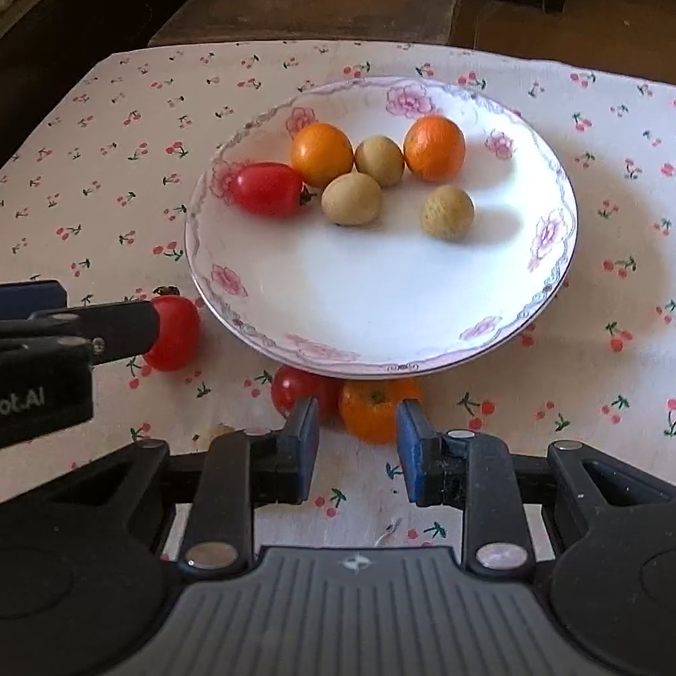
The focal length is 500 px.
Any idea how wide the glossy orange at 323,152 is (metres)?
0.031 m
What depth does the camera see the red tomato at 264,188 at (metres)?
0.239 m
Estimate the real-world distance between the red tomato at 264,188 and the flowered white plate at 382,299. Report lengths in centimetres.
8.0 cm
